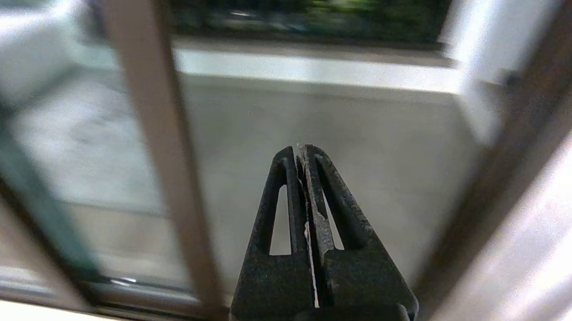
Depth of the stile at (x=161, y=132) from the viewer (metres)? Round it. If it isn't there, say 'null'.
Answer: 0.6
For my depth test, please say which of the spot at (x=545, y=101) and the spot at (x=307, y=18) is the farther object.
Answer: spot at (x=307, y=18)
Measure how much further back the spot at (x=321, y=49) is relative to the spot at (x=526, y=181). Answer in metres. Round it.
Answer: 1.5
